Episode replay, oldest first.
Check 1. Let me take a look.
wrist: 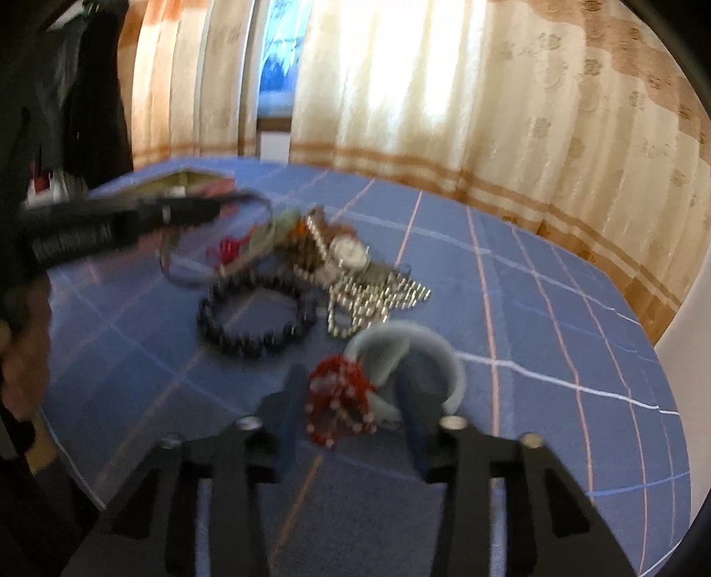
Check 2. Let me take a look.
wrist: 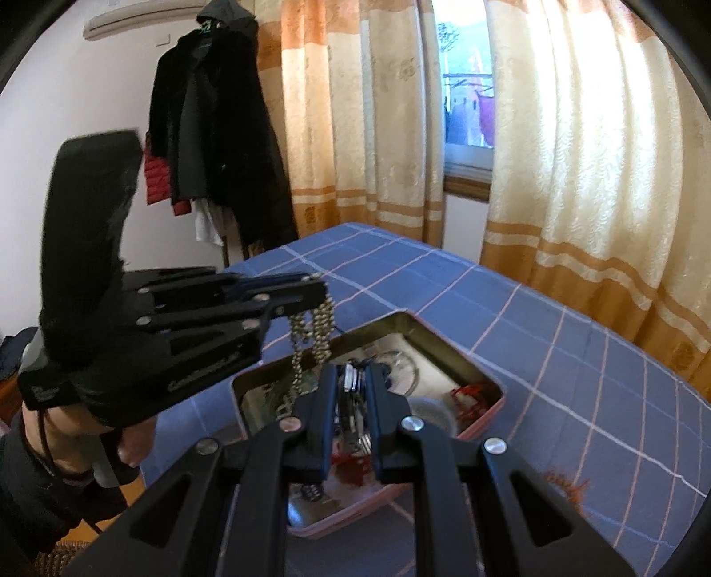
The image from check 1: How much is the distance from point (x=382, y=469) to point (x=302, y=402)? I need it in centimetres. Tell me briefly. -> Between point (x=382, y=469) and point (x=302, y=402), the distance is 5.3 centimeters.
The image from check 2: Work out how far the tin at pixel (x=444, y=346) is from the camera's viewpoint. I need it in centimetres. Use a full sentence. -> The camera is separated from the tin at pixel (x=444, y=346) by 24.6 centimeters.
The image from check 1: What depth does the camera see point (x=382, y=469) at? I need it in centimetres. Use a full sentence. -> As far as I can tell, point (x=382, y=469) is 10.8 centimeters from the camera.
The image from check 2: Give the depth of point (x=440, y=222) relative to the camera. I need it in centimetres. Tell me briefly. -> Point (x=440, y=222) sits 83.7 centimeters from the camera.
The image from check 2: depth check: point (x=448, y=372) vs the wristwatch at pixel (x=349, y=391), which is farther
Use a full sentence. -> Seen from the camera, of point (x=448, y=372) and the wristwatch at pixel (x=349, y=391) the further one is point (x=448, y=372).
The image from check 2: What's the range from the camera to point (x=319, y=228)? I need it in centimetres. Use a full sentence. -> Relative to the camera, point (x=319, y=228) sits at a depth of 112.5 centimeters.
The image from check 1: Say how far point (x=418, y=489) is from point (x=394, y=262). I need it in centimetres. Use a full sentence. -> Measured in 3D, the distance from point (x=418, y=489) to point (x=394, y=262) is 19.9 centimeters.
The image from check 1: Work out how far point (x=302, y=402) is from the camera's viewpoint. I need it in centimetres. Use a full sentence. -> As far as I can tell, point (x=302, y=402) is 9.7 centimeters from the camera.
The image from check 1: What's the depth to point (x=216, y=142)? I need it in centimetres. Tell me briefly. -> Looking through the camera, point (x=216, y=142) is about 74.5 centimeters away.
